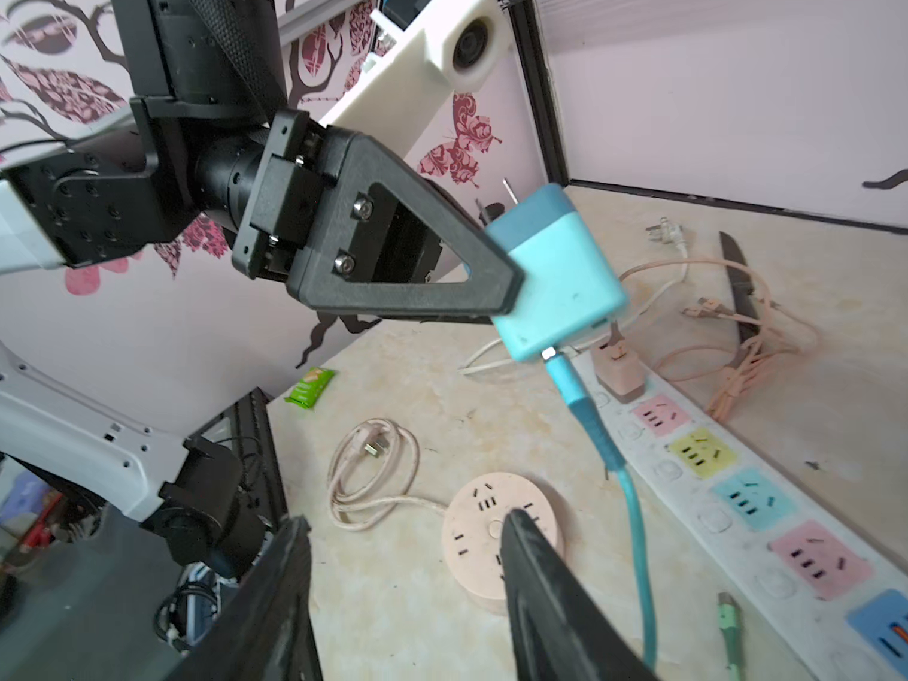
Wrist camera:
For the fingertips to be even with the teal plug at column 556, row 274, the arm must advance 0.056 meters.
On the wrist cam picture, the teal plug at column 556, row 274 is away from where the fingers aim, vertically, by 0.040 meters up.
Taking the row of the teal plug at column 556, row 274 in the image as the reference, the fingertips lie below it.
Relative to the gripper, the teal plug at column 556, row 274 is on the right.
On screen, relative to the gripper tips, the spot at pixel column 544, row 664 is lower.
